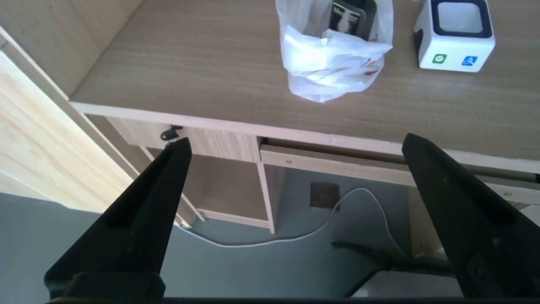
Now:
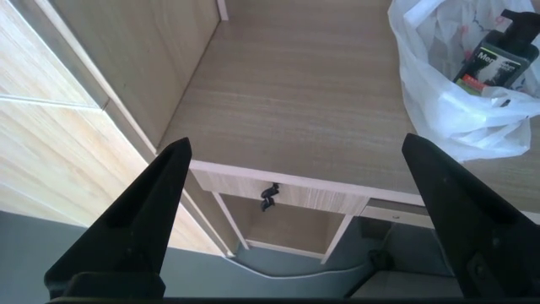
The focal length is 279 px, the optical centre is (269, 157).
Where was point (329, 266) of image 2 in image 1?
[279, 235]
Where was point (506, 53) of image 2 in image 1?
[349, 6]
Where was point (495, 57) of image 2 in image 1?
[344, 10]
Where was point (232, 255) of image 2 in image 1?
[189, 226]
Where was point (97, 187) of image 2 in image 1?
[35, 144]
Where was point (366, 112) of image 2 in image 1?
[254, 66]
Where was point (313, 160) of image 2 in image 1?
[198, 102]
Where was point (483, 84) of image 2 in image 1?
hidden
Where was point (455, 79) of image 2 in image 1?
hidden
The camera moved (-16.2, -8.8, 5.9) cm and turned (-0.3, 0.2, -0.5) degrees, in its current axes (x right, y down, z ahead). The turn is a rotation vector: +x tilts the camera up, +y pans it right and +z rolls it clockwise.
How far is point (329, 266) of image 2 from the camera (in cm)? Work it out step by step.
Same point in image 1: (279, 235)
Lens distortion: small
Without the rotation = (279, 235) rotated by (0.3, -0.2, 0.5) degrees = (277, 233)
Parallax in x = 277 − 329 = -52 px
Pixels from centre = 277 − 269 = 8 px
Depth = (focal length × move right − pixels from centre × move ahead) ÷ parallax = (279 × (-16.2) − 8 × 5.9) ÷ (-52) = (-4519.8 − 47.2) ÷ (-52) = -4567 ÷ (-52) = 87.8 cm
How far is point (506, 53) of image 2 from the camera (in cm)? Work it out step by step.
Same point in image 1: (349, 6)
Lens distortion: small
Without the rotation = (349, 6) rotated by (0.3, -0.2, 0.5) degrees = (349, 5)
Parallax in x = 349 − 506 = -157 px
Pixels from centre = 349 − 269 = 80 px
Depth = (focal length × move right − pixels from centre × move ahead) ÷ parallax = (279 × (-16.2) − 80 × 5.9) ÷ (-157) = (-4519.8 − 472) ÷ (-157) = -4991.8 ÷ (-157) = 31.8 cm
